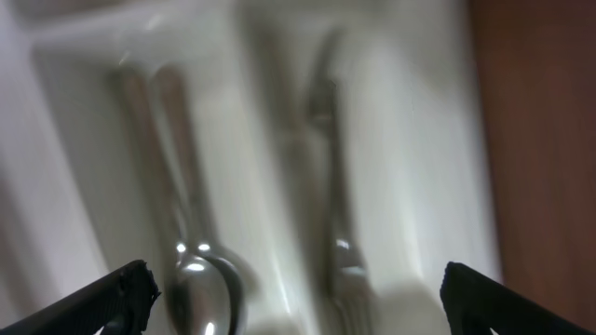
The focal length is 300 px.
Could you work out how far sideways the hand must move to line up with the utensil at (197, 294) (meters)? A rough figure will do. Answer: Left 0.07 meters.
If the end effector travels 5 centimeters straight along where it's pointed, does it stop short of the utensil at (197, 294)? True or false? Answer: True.
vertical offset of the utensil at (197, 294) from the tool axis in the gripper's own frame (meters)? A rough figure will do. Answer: Down 0.10 meters.
